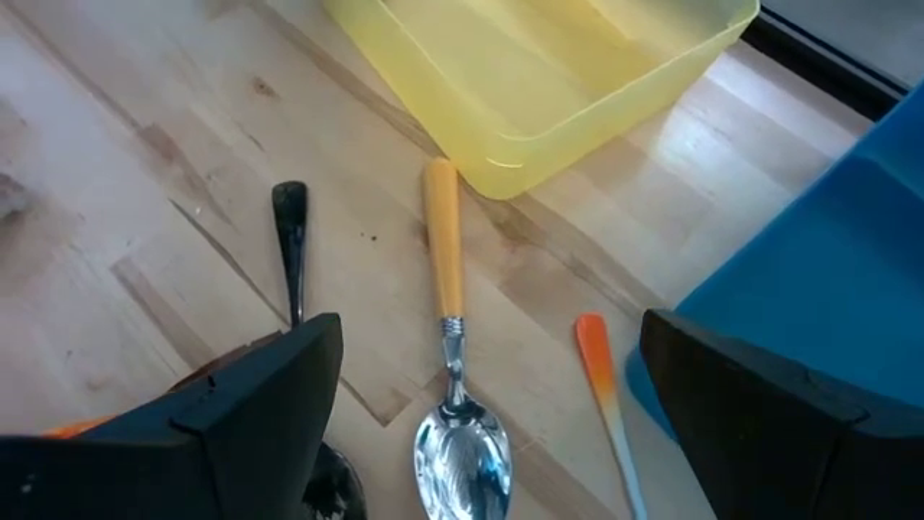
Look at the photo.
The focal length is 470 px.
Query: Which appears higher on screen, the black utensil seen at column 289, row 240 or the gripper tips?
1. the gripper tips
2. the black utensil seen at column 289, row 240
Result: 2.
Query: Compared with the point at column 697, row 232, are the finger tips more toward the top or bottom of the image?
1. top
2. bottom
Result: 2.
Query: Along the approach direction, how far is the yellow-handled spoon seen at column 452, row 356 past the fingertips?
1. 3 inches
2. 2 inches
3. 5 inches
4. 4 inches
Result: 4.
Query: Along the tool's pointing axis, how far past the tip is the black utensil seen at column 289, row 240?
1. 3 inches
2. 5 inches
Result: 2.
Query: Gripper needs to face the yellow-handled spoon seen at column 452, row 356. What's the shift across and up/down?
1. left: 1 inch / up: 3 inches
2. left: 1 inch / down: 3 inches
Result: 2.
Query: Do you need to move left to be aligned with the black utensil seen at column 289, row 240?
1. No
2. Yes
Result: 2.
